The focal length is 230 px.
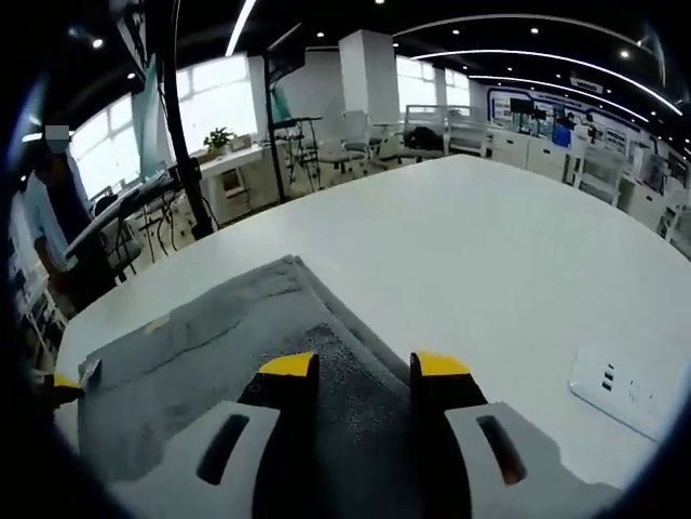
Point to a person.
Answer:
[54,233]

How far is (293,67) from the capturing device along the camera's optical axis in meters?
1.031

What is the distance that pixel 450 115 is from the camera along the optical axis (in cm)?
202.6

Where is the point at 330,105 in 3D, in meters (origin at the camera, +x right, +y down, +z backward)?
(-0.549, -3.058, -4.036)

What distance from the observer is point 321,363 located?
0.442 ft

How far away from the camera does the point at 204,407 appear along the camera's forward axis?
101 millimetres

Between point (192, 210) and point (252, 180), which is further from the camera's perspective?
point (252, 180)

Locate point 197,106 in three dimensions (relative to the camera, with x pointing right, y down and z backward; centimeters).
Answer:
(-290.9, -264.9, -273.4)

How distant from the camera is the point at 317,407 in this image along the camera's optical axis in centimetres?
10.8

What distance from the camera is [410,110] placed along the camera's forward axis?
2205 millimetres

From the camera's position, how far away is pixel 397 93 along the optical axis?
3.593 metres

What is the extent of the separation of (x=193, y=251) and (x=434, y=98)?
20.949 ft

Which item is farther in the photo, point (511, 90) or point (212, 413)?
point (511, 90)

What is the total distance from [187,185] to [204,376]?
1.641ft

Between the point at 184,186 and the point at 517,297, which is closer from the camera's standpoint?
the point at 517,297

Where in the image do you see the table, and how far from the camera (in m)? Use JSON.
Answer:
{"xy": [486, 260], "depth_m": 0.207}

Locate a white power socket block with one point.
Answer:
(629, 391)

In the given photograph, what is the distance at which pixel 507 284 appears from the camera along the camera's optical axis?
0.174 meters

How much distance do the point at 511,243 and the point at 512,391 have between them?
0.181 m

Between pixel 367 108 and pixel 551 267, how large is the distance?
401.1 cm

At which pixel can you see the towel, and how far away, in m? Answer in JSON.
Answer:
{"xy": [232, 335], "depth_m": 0.157}
